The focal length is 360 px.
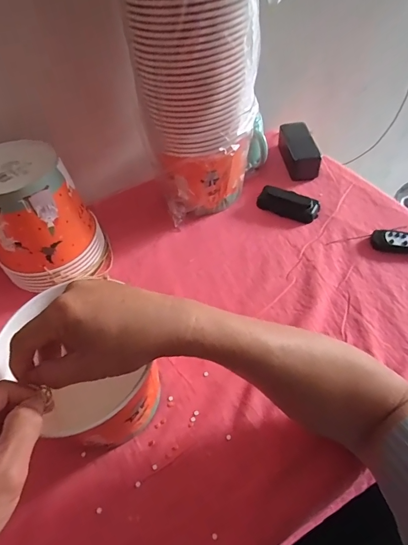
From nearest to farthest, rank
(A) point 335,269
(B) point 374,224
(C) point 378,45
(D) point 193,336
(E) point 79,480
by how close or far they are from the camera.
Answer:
1. (D) point 193,336
2. (E) point 79,480
3. (A) point 335,269
4. (B) point 374,224
5. (C) point 378,45

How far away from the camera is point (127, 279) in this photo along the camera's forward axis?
22.83 inches

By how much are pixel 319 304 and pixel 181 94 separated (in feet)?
1.15

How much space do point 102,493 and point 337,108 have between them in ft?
3.55

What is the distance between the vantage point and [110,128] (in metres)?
0.69

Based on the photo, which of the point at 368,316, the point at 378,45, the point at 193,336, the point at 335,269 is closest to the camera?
the point at 193,336

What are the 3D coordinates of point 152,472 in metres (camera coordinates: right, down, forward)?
(-0.057, 0.222, 0.399)

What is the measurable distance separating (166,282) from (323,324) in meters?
0.24

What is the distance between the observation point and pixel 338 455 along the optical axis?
416 millimetres

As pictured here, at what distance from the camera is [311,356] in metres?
0.33

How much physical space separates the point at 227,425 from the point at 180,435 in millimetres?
57

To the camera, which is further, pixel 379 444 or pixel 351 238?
pixel 351 238

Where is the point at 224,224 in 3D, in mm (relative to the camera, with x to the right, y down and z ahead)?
(37, -85, 636)

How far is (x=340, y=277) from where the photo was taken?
0.55m

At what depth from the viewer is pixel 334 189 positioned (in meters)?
0.68

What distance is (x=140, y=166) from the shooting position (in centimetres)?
71.0

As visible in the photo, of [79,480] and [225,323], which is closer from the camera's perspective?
[225,323]

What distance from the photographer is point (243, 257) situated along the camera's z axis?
58.3 centimetres

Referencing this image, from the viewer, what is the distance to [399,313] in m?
0.51

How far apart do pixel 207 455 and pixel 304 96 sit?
3.514ft

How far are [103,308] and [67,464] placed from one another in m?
0.24

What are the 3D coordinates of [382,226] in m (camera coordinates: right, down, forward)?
(0.310, -0.079, 0.626)

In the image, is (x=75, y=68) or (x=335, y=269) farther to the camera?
(x=75, y=68)
